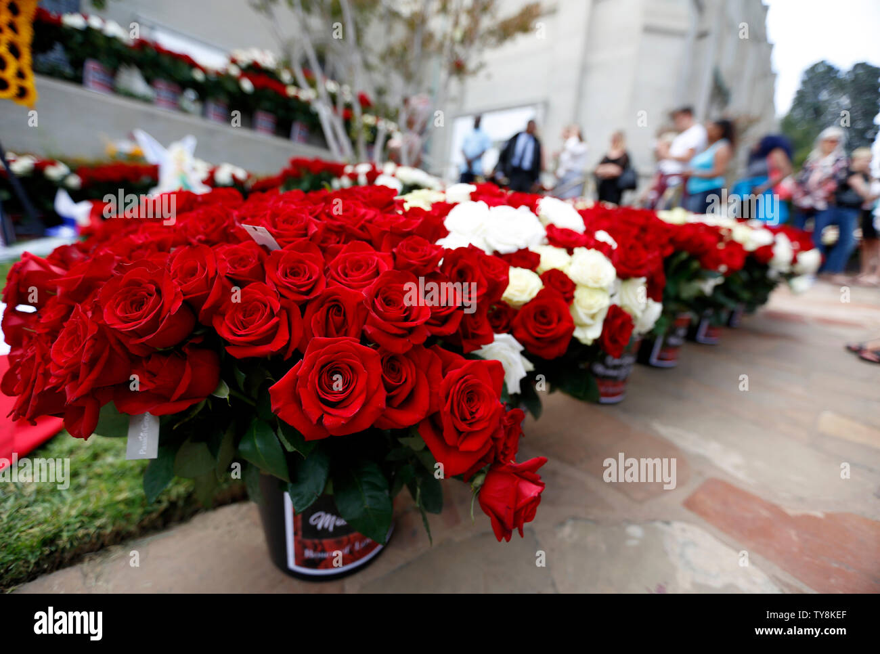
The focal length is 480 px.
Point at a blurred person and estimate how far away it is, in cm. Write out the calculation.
Location: (819, 177)
Opposite edges: (800, 227), (838, 126)
Size in pixels = √((838 − 800)² + (227 − 126)²) = 108 px
Physical size ≈ 105.7 cm
Distance from the camera = focal length × physical size / size in pixels = 480 × 105.7 / 108 = 469.8 cm
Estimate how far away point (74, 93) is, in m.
4.472
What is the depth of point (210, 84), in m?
5.123
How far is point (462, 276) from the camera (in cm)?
77.6
